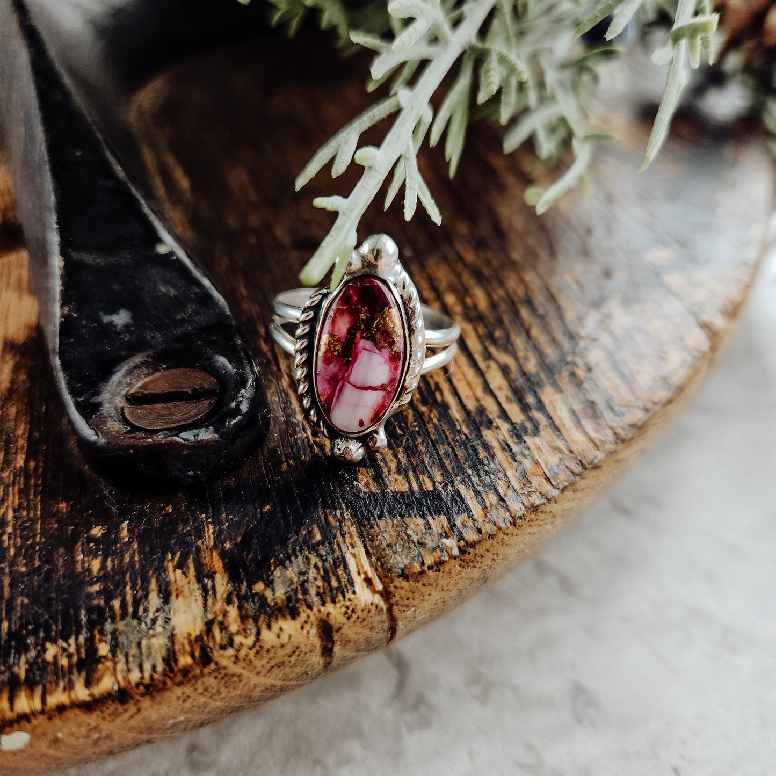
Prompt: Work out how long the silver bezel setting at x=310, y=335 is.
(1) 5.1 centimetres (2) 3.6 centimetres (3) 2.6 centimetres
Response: (3) 2.6 centimetres

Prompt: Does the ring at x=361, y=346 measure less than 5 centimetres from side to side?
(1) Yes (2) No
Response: (1) Yes

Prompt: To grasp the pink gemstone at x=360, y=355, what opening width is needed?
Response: 1.0 centimetres.

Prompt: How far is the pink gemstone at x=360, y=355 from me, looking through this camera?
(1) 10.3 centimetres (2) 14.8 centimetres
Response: (1) 10.3 centimetres

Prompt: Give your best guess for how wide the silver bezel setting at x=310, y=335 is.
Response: 1.5 centimetres.

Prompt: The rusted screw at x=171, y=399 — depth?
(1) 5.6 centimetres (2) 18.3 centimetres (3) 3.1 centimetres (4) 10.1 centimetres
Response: (4) 10.1 centimetres

